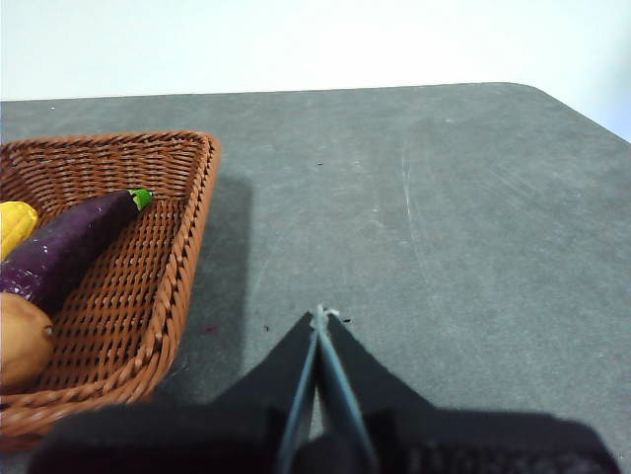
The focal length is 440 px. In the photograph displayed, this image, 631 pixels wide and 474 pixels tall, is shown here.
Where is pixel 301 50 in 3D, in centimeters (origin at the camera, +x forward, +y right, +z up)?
(68.5, -3.4, 28.4)

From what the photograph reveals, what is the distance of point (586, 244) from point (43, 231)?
1.319 ft

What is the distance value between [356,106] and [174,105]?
27.5 cm

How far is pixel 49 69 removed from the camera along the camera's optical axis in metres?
0.669

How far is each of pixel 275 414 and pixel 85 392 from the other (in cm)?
14.5

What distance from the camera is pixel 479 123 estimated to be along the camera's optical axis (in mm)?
596

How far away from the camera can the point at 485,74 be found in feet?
2.413

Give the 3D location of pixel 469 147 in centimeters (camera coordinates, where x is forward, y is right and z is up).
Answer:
(53.4, 17.5, 10.5)

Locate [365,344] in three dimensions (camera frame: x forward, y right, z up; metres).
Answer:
(0.281, 0.026, -0.069)

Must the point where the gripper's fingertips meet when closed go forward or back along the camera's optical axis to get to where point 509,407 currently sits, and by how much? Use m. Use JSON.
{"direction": "forward", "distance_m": 0.110}

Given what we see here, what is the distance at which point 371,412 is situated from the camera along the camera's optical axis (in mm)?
73

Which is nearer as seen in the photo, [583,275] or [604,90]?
[583,275]

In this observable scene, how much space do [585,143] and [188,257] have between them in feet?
1.624

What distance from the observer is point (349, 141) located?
553mm

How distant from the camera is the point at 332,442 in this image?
93 millimetres

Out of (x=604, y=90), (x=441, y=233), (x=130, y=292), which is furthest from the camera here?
(x=604, y=90)

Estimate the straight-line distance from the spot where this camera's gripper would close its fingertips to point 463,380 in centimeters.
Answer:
15.9

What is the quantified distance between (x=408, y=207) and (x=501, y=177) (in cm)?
12.1

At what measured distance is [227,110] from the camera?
655 mm

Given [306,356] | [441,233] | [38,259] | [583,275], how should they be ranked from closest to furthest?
1. [306,356]
2. [38,259]
3. [583,275]
4. [441,233]

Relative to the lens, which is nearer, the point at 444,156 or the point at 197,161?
the point at 197,161

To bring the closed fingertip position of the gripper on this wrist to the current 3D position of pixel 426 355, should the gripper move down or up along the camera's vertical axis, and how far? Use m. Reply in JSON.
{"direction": "down", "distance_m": 0.047}

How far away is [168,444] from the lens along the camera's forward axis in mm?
52

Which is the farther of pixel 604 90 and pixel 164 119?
pixel 604 90

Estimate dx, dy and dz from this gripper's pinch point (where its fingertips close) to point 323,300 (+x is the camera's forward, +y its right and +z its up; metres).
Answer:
(0.181, 0.001, -0.020)

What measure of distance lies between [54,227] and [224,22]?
47.3 centimetres

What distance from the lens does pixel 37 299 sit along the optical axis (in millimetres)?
248
